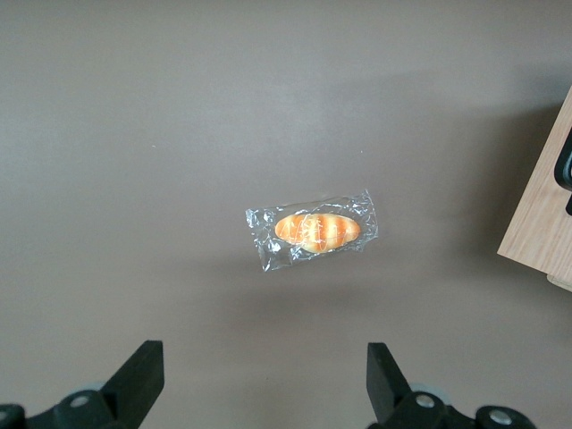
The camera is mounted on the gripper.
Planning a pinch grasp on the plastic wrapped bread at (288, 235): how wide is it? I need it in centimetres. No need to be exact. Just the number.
9
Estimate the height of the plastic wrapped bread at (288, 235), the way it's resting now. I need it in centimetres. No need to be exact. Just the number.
3
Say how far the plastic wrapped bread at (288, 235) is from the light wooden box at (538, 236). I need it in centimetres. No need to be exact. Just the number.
32
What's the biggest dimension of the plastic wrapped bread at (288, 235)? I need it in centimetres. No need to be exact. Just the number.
20
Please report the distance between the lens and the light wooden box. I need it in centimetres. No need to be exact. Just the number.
36
